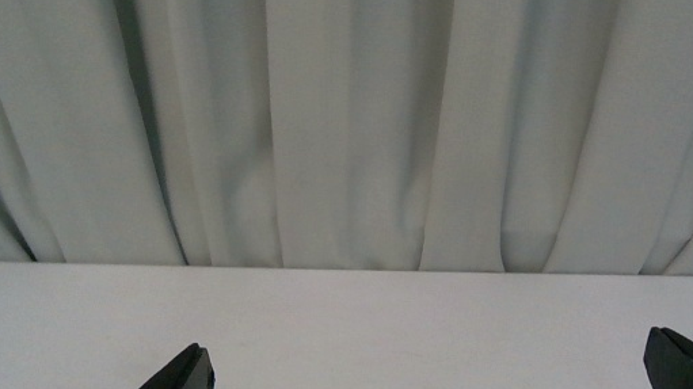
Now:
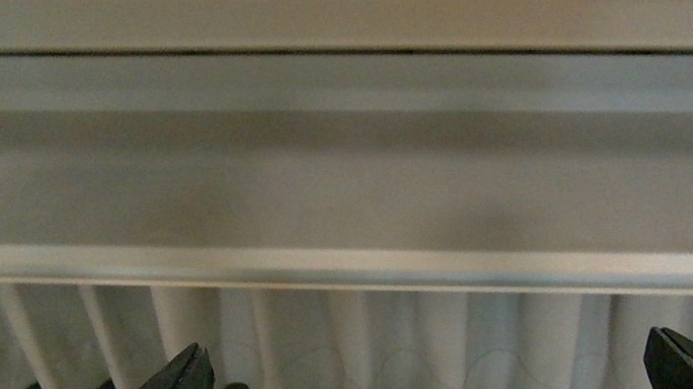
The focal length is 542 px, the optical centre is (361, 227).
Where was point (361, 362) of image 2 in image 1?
hidden
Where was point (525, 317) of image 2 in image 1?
hidden
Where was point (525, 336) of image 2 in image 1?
hidden
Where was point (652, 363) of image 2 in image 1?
on the gripper
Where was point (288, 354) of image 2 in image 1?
hidden
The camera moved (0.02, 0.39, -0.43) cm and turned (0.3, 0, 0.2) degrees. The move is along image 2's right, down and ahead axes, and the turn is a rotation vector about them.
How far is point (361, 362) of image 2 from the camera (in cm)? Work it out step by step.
In image 1: hidden, so can't triangulate
Depth by eye ≈ 77.4 cm
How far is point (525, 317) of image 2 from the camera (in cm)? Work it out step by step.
In image 1: hidden, so can't triangulate
Depth by eye ≈ 75.2 cm
